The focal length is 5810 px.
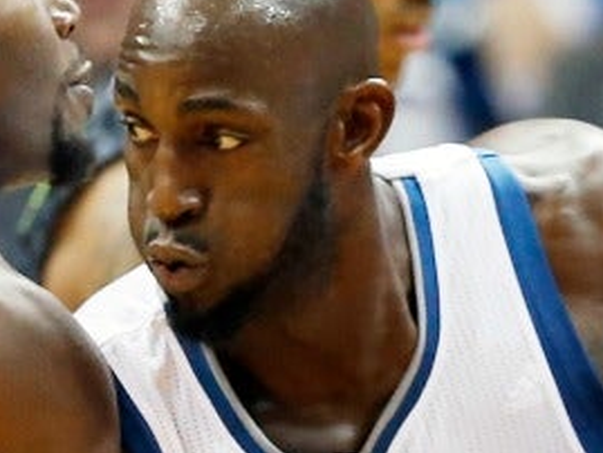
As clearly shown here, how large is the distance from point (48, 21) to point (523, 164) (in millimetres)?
707

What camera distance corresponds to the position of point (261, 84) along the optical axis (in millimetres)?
7468

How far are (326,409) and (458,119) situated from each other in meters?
8.44

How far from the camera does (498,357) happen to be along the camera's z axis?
315 inches

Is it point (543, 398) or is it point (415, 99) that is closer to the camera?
point (543, 398)

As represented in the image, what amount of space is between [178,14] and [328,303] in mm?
574

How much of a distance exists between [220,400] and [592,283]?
55cm

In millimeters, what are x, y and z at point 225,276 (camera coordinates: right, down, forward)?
(-99, 65, 7542)

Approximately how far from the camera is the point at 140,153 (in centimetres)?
758

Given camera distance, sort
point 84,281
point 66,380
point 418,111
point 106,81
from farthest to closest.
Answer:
point 418,111 > point 106,81 > point 84,281 > point 66,380

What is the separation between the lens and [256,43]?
7.47m

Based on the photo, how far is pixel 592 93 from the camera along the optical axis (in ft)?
51.9

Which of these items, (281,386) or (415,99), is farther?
(415,99)

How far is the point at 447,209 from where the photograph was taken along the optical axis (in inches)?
321

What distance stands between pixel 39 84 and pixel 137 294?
348mm

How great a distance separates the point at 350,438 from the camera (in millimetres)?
8000

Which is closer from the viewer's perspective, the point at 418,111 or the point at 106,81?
the point at 106,81

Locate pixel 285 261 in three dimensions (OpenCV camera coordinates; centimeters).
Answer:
(-2, 5, 766)

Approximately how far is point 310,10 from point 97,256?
2.16 meters

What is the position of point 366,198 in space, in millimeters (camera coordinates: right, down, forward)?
(88, -38, 7911)

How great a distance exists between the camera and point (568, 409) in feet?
26.1

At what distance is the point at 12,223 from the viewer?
1042 centimetres

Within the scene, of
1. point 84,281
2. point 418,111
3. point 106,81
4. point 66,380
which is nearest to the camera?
point 66,380
